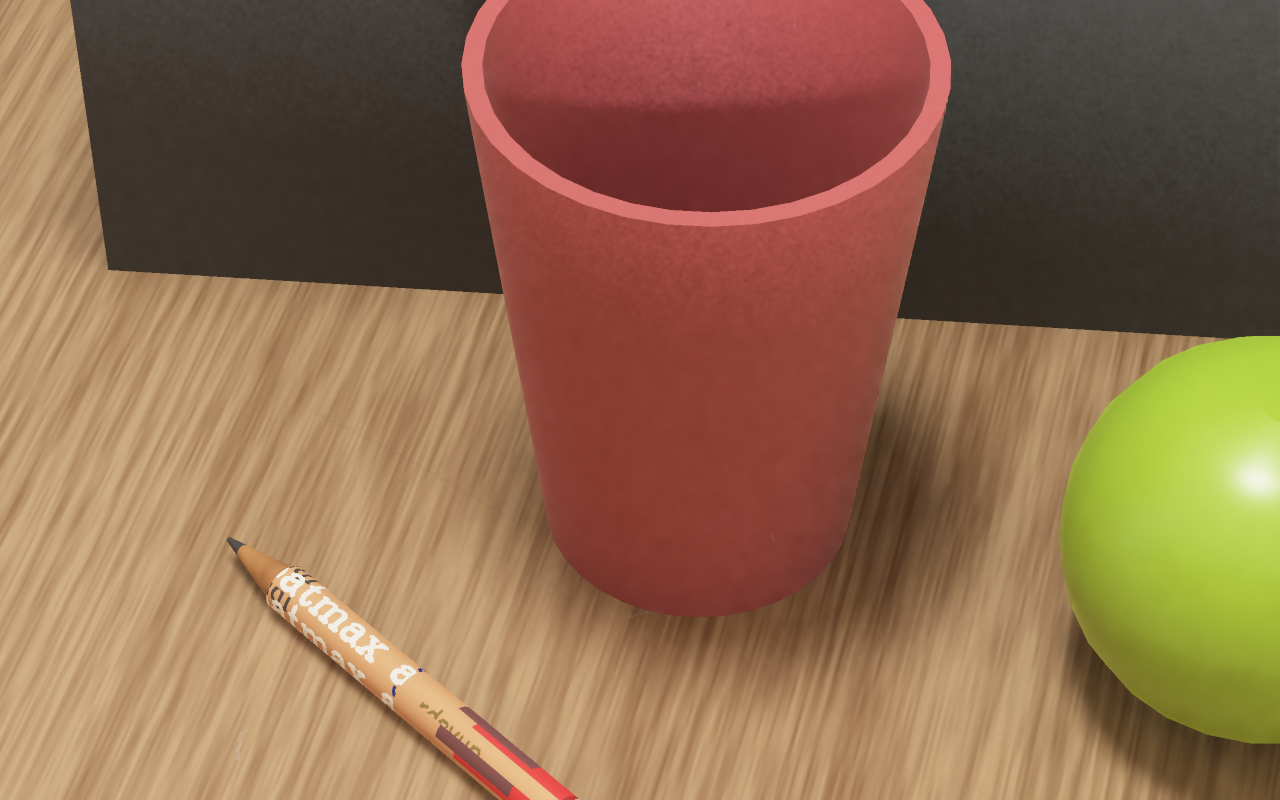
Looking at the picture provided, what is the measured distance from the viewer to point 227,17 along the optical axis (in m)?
0.58

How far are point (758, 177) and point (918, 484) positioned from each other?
0.194 feet

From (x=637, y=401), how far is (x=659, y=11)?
0.07m

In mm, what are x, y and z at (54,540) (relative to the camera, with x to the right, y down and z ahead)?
(-95, 23, 573)

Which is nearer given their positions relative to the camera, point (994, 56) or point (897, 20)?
point (897, 20)

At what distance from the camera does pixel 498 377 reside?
60.0 centimetres

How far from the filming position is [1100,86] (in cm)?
57.1

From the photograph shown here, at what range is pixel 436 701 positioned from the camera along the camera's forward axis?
53.9cm

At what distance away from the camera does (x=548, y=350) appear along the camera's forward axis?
52.6 centimetres

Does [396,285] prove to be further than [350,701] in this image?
Yes

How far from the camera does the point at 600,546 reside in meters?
0.56

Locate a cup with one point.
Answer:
(694,318)

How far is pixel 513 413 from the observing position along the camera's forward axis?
23.38 inches

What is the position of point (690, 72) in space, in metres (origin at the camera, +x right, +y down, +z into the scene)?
(0.008, -0.051, 0.553)

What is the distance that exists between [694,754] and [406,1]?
0.13 m

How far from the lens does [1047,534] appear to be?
57.4 cm

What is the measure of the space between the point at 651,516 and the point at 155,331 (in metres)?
0.11

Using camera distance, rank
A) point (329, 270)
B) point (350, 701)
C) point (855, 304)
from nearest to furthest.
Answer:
1. point (855, 304)
2. point (350, 701)
3. point (329, 270)
